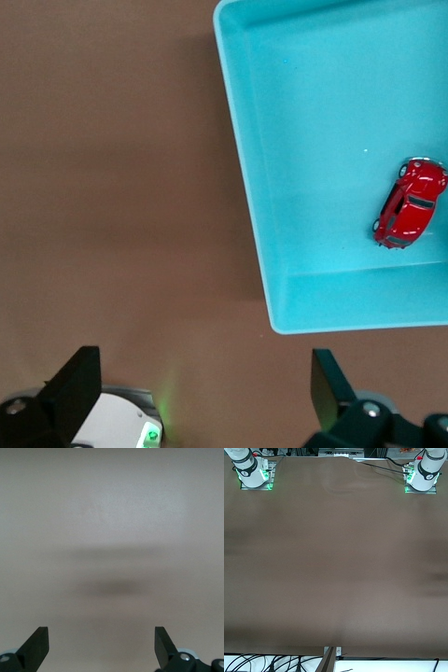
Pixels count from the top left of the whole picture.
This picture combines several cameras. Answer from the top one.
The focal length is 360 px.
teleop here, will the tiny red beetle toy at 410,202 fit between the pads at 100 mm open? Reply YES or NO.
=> YES
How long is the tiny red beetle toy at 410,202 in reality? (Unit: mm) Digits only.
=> 104
